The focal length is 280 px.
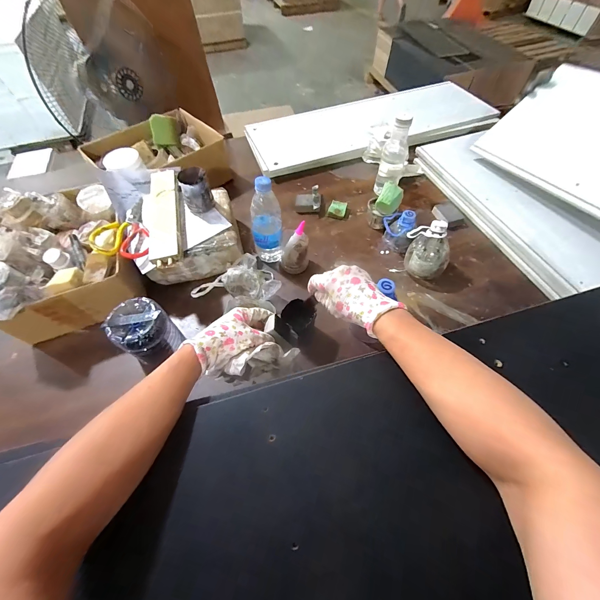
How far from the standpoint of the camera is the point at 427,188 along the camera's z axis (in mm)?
821

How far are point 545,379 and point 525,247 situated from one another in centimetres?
47.3

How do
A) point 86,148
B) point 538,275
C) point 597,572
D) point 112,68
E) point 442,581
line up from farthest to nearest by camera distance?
point 112,68, point 86,148, point 538,275, point 442,581, point 597,572

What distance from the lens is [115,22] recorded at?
867mm

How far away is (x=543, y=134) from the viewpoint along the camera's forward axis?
0.72 m

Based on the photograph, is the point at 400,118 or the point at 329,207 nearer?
the point at 400,118

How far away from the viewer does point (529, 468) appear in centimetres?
22.6

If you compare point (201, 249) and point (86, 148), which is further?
point (86, 148)

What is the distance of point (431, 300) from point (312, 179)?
0.50m

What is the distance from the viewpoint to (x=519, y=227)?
0.71m

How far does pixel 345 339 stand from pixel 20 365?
26.00 inches

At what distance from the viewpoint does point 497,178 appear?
784 millimetres

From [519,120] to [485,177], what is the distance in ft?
0.52

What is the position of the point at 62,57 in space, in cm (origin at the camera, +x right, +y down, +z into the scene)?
(-76.0, -77.6, 89.0)

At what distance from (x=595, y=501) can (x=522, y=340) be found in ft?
0.66

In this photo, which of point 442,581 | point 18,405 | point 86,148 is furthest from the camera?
point 86,148

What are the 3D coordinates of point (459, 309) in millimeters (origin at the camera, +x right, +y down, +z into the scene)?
(358, 21, 623)

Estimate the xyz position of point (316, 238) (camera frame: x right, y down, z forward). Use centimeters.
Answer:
(4.2, -16.1, 72.6)

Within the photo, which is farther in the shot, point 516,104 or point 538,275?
point 516,104

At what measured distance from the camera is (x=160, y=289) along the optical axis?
25.60 inches

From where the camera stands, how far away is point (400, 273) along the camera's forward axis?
66.1cm

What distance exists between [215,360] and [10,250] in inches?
22.12

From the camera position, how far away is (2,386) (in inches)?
21.54
